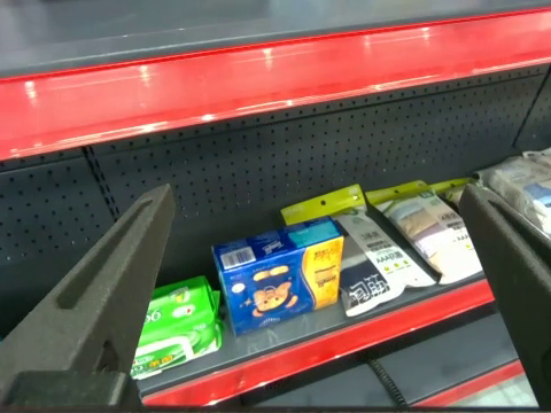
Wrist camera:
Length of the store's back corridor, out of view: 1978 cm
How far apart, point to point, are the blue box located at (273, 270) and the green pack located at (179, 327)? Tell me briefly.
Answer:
Estimated: 0.131 m.
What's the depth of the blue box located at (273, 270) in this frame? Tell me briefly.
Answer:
It's roughly 0.463 m from the lens.
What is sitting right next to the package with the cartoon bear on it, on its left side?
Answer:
A green plastic-wrapped pack is next to it on the left.
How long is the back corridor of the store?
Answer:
1978 cm
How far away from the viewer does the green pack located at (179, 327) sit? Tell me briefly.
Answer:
0.447 m.
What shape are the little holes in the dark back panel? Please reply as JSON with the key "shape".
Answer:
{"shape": "round"}
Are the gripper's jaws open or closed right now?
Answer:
Open
